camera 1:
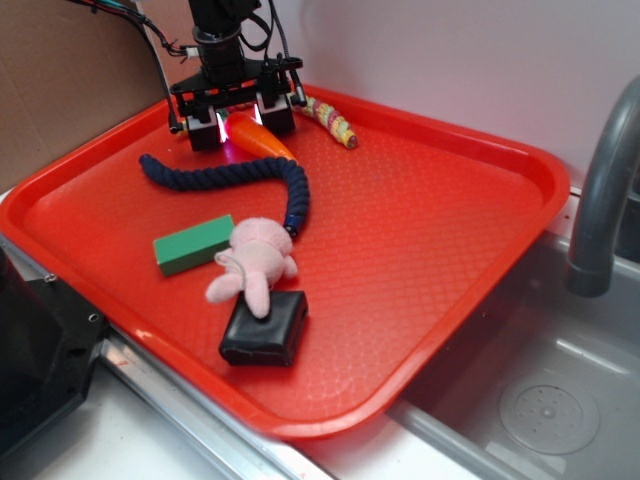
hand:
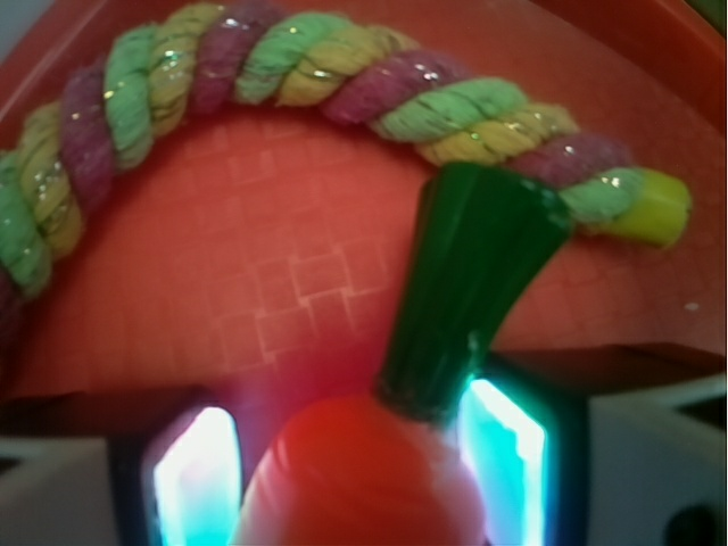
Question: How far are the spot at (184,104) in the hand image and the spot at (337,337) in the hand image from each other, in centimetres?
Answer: 5.0 centimetres.

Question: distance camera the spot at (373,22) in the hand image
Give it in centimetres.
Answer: 7.7 centimetres.

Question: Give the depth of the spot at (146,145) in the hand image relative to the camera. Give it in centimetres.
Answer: 6.5 centimetres.

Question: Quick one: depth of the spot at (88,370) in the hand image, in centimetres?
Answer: 6.4 centimetres.

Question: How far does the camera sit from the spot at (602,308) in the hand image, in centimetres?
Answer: 7.0 centimetres.

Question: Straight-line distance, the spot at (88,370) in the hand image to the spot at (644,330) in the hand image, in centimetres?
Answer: 10.5 centimetres.

